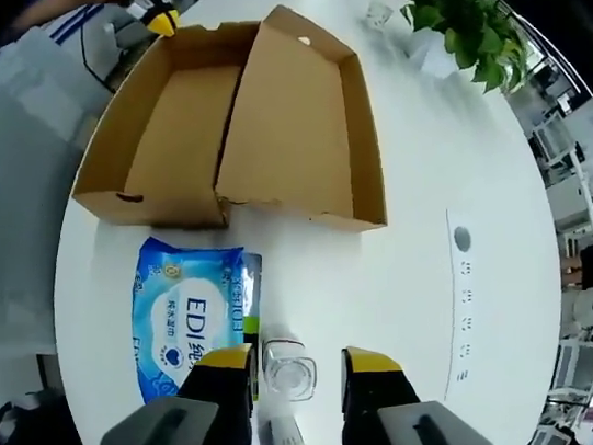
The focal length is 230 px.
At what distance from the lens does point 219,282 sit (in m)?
0.19

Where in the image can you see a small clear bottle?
[289,377]

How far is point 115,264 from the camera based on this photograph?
0.21 m

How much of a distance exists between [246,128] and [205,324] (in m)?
0.17

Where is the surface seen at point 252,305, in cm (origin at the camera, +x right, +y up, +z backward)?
(-4.3, -8.0, -21.1)

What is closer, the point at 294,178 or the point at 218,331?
the point at 218,331

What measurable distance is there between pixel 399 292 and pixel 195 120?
13.53 inches

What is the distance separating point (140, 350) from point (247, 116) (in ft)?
0.79

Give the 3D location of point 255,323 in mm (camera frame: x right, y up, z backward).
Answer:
(-40, -99, -210)

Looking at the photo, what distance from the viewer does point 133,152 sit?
242mm

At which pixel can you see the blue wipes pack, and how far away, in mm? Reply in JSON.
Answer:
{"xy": [187, 314], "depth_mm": 177}

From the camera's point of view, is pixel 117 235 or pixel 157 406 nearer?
pixel 157 406

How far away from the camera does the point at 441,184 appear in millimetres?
310

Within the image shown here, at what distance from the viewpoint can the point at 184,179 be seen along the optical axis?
0.809 feet

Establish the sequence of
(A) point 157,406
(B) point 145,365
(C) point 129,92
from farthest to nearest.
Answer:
(C) point 129,92, (B) point 145,365, (A) point 157,406

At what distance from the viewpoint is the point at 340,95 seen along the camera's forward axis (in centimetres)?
29.7

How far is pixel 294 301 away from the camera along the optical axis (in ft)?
0.75

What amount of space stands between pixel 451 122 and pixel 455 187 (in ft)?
0.57

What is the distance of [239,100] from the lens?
18.4 cm
